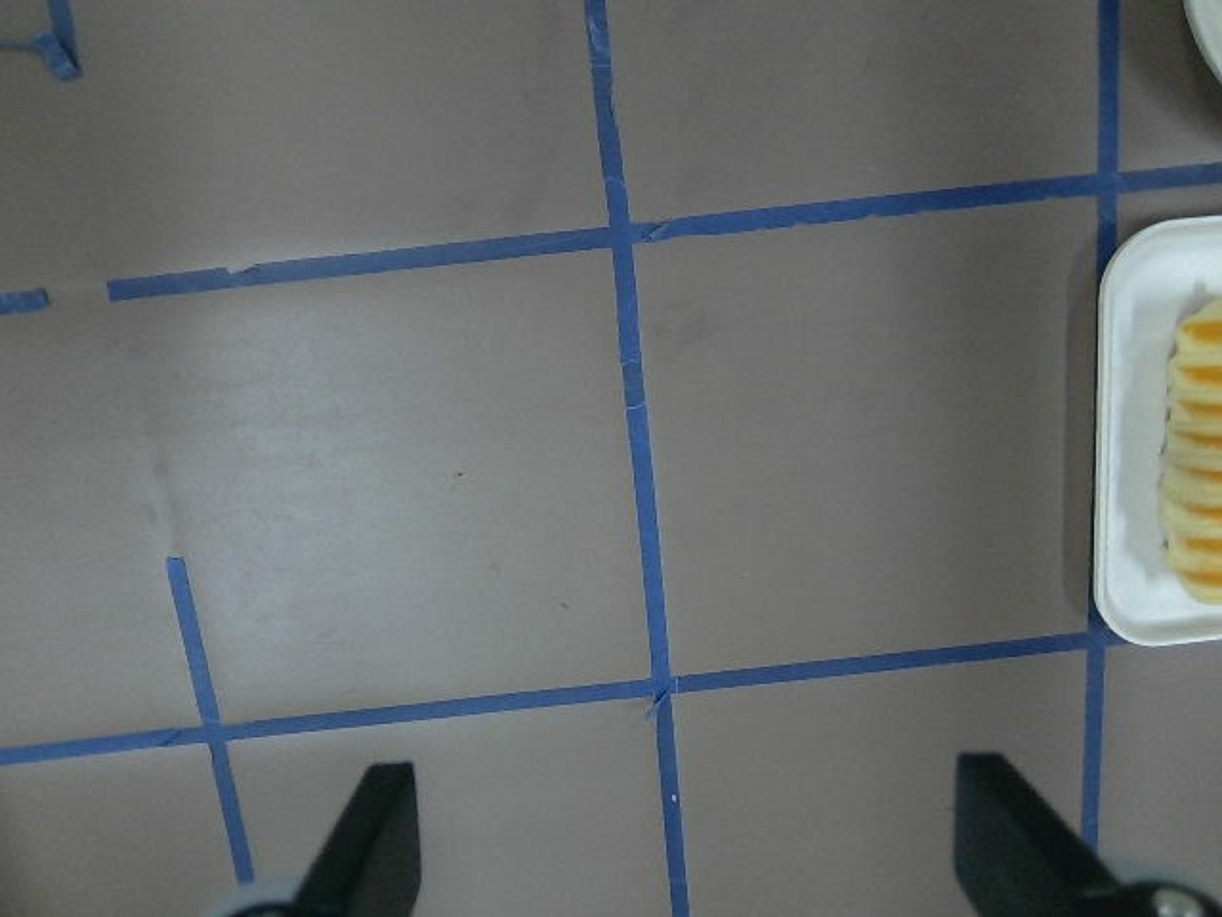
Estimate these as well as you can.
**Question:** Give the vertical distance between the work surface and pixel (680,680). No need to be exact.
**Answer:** 0 mm

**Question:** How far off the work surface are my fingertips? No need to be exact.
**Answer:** 300 mm

